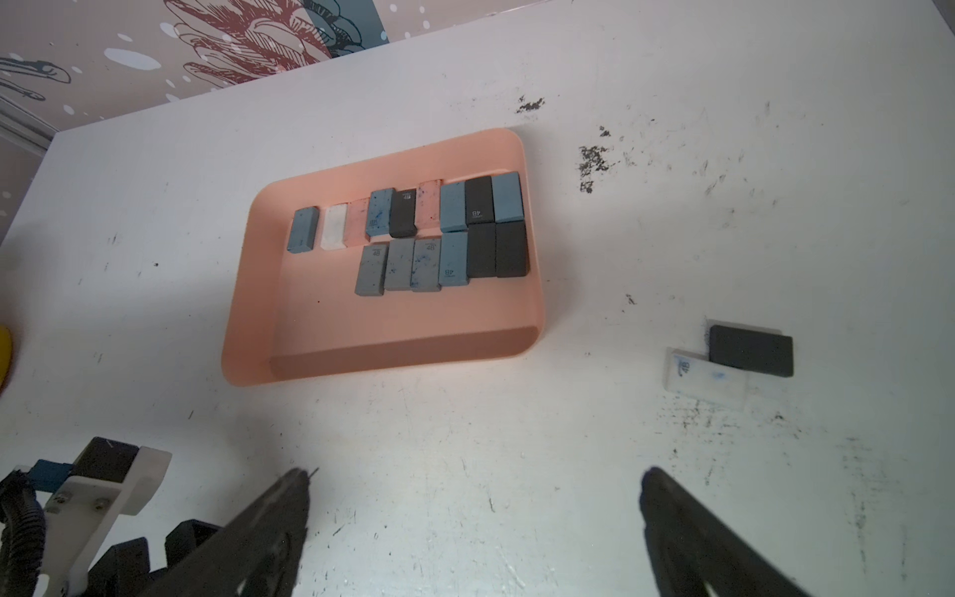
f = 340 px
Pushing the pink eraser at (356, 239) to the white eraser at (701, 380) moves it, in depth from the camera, closer
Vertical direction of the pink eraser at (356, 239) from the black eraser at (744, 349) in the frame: up
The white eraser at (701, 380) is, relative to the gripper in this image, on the right.
